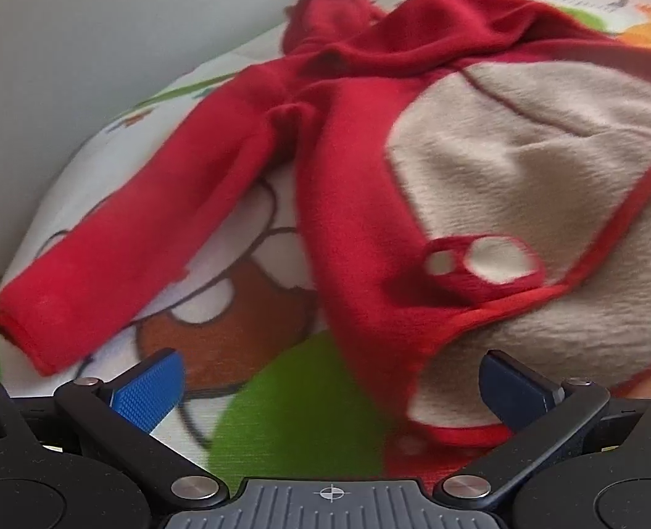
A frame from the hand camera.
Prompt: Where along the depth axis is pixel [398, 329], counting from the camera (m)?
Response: 0.146

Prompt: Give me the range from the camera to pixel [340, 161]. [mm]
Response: 223

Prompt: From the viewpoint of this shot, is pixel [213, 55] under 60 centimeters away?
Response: no

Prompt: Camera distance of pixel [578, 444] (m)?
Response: 0.075

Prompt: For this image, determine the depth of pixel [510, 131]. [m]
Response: 0.244

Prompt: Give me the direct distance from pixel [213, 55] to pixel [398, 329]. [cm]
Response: 103.6

